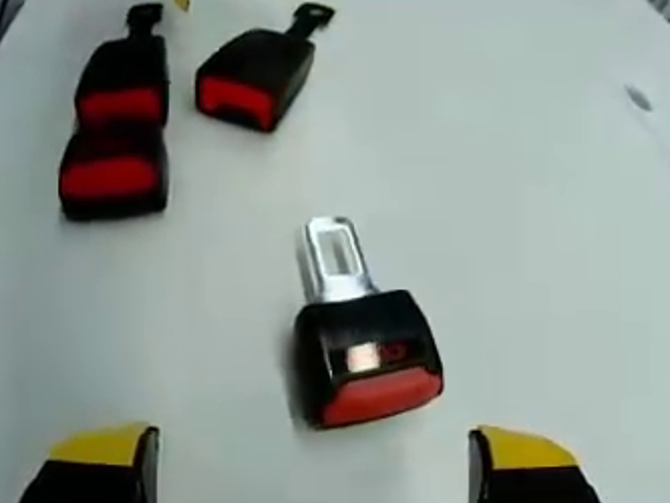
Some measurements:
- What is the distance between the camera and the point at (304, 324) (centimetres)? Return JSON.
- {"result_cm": 16.1}
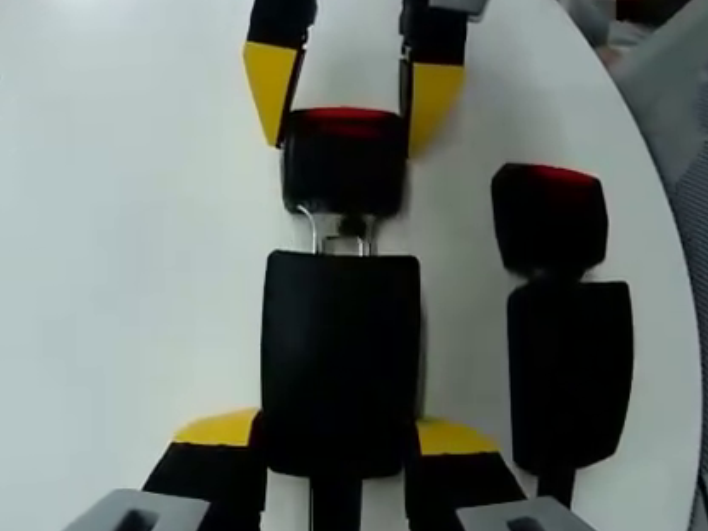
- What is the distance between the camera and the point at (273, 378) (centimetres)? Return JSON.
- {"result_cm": 10.4}
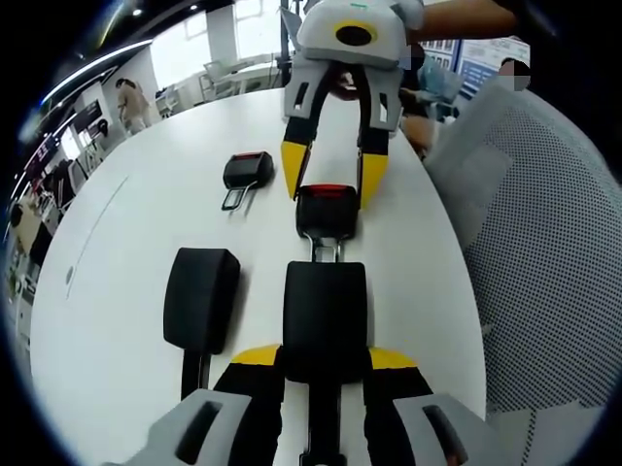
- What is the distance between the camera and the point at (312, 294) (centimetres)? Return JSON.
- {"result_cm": 11.4}
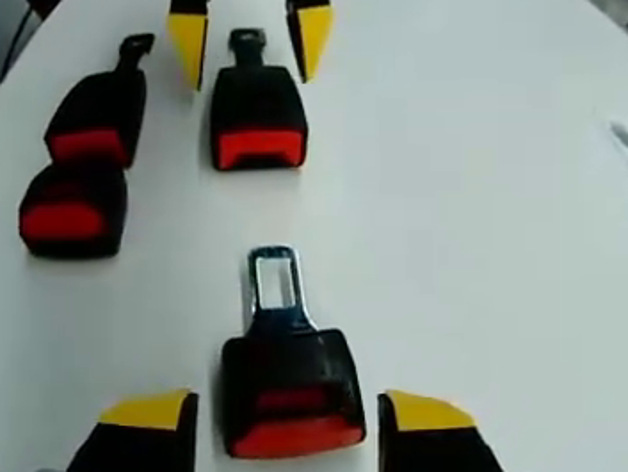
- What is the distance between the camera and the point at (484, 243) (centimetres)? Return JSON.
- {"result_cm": 20.4}
